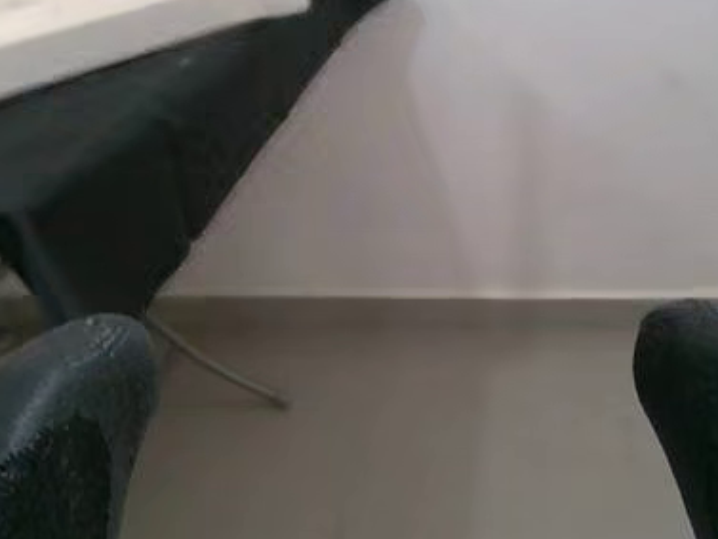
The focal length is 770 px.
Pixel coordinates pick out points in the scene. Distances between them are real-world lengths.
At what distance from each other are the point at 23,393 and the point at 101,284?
37.8 centimetres

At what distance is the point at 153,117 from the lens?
1.620 feet

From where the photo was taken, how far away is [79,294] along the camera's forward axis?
1.351 feet

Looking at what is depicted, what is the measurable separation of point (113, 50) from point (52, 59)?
1.87 inches

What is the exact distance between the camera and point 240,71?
61.9cm

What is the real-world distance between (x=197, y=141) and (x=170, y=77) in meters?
0.050

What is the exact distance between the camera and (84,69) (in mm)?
560

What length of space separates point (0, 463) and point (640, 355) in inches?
3.11

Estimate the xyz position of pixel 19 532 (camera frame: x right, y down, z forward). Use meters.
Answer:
(-0.029, 0.022, 0.064)

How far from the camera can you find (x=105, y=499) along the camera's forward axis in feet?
0.258

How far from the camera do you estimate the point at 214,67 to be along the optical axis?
580mm

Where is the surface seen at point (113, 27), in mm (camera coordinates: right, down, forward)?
(-184, -181, 568)

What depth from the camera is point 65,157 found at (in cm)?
42.9

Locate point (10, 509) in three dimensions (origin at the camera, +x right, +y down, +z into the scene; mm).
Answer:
(-29, 20, 63)

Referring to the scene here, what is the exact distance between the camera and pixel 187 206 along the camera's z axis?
53.2cm

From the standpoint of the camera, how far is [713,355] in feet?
0.284
